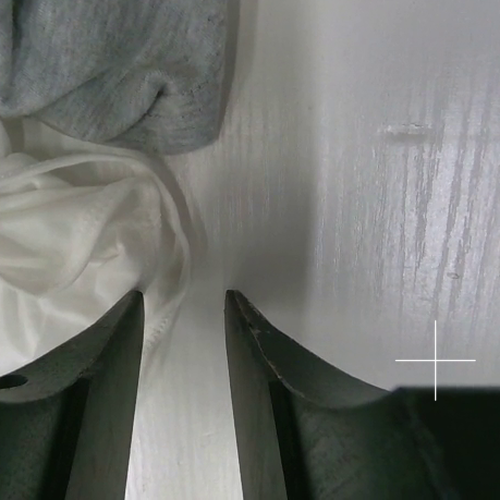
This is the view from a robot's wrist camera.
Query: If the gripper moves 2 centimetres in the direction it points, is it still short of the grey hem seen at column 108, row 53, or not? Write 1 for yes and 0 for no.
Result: 1
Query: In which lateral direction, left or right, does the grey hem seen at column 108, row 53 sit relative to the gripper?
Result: left
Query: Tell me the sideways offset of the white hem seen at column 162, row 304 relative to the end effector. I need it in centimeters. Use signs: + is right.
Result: -0.8
